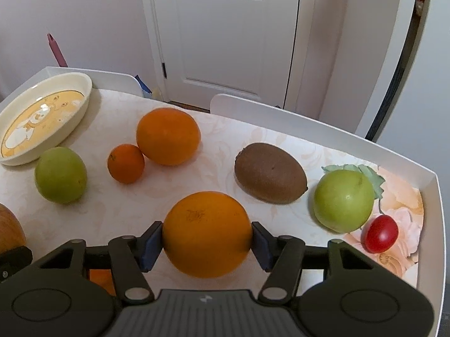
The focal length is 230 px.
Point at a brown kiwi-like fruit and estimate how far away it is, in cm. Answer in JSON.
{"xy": [267, 172], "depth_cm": 18.1}
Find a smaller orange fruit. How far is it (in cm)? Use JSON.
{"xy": [126, 160], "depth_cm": 20.1}
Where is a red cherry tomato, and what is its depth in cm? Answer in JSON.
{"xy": [380, 234], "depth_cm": 14.8}
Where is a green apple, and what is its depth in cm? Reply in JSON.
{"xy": [343, 196], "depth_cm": 15.0}
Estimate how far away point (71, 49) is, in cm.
79.9
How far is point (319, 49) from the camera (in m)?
0.840
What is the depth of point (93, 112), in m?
0.296
